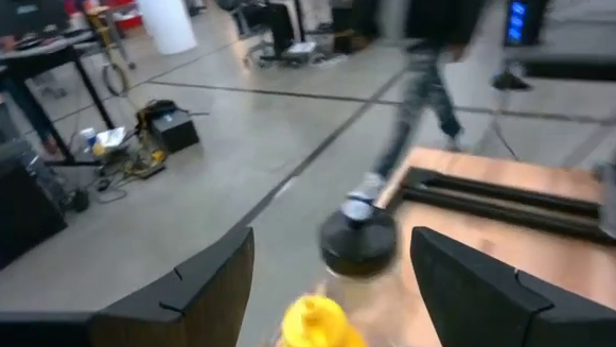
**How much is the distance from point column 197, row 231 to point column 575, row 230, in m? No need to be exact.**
about 1.9 m

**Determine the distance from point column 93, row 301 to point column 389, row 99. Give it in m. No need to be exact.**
about 2.6 m

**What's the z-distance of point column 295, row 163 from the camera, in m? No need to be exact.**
about 2.5 m

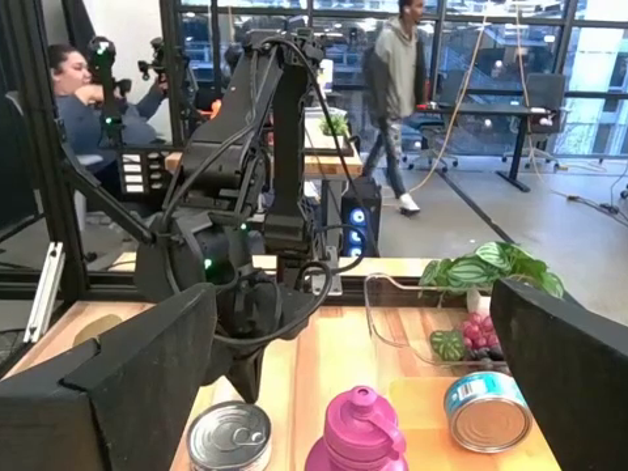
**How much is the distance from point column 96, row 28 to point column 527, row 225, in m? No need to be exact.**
about 3.8 m

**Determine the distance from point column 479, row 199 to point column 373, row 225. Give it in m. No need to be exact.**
about 1.9 m

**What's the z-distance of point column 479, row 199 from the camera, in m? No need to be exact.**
about 4.0 m

